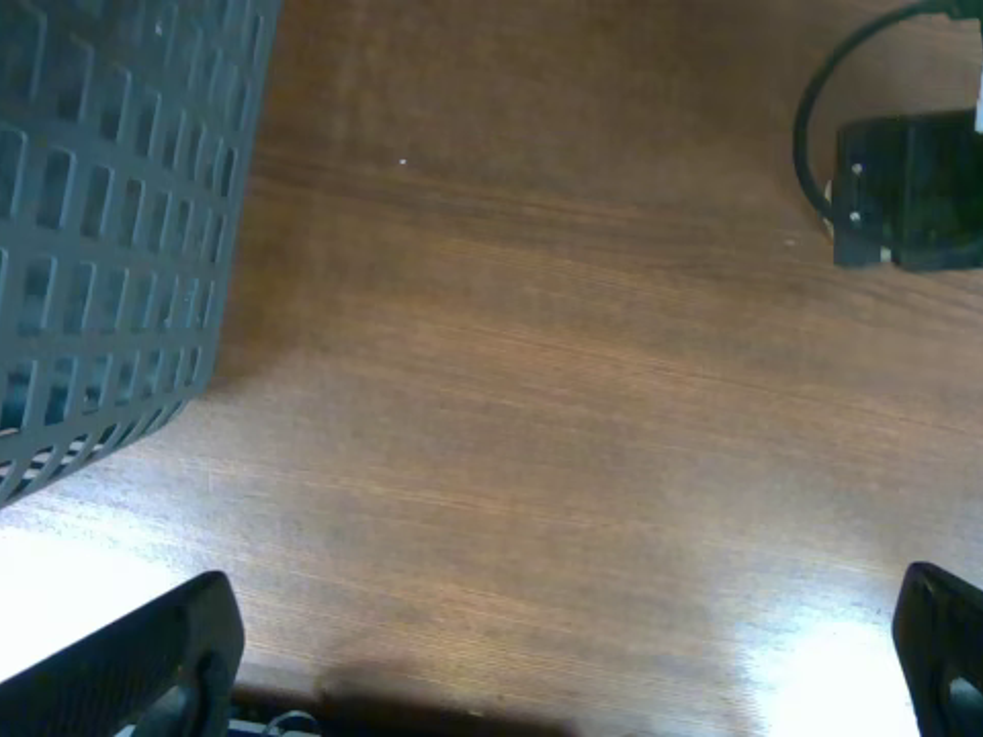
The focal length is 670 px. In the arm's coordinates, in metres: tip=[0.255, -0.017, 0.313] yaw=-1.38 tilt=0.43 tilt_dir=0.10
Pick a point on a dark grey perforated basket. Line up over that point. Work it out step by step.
Dark grey perforated basket: at (91, 95)
Where the gripper would land: (550, 410)
Offset right in the image ≈ -0.162 m
Offset up in the image ≈ 0.124 m
Image right, in the arm's axes = (cos(yaw), sin(yaw)) = (cos(-1.38), sin(-1.38)) = (0.190, -0.982)
Image up, in the arm's axes = (-sin(yaw), cos(yaw)) = (0.982, 0.190)
Move = offset right × image right + offset up × image up = -0.162 × (0.190, -0.982) + 0.124 × (0.982, 0.190) = (0.091, 0.183) m
Goal = tip + move = (0.255, -0.017) + (0.091, 0.183) = (0.346, 0.166) m
Length of the move = √(0.091² + 0.183²) = 0.204 m
Lined up before the move (within 0.02 m)? 0.204 ≥ 0.02, so no
